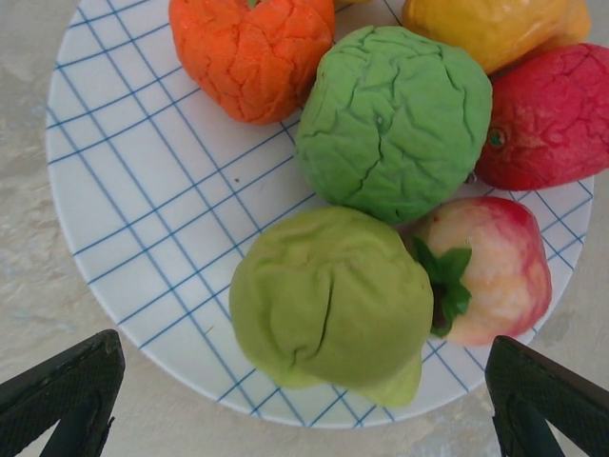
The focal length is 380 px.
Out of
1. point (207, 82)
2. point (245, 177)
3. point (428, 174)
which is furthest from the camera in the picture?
point (245, 177)

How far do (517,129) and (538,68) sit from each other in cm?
2.6

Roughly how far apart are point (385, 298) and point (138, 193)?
11.2 cm

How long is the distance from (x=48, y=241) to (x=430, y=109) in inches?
6.16

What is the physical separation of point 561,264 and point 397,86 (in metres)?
0.14

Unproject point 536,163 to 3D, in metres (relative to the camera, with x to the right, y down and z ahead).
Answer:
(0.090, -0.024, 0.143)

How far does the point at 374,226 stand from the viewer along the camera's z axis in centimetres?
12.5

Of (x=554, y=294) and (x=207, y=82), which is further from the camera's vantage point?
(x=554, y=294)

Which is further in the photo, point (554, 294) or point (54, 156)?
point (554, 294)

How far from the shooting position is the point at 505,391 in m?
0.09

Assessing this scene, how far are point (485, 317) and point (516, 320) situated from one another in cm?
1.1

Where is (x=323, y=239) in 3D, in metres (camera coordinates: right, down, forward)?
(0.007, 0.004, 0.122)

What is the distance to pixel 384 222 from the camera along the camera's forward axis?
0.440ft

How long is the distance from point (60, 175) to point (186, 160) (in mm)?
49

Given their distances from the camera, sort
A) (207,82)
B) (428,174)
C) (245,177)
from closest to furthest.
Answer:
(428,174) < (207,82) < (245,177)

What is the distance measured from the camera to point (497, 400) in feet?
0.29

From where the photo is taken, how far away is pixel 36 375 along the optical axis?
0.224 ft

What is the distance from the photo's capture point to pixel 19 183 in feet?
0.51

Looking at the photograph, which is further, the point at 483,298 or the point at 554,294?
the point at 554,294

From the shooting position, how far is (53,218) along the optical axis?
0.16 metres

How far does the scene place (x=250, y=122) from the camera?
0.506 feet

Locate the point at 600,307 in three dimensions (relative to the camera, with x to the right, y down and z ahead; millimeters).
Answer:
(160, 44, 199)

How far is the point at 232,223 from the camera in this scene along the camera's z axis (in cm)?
16.4
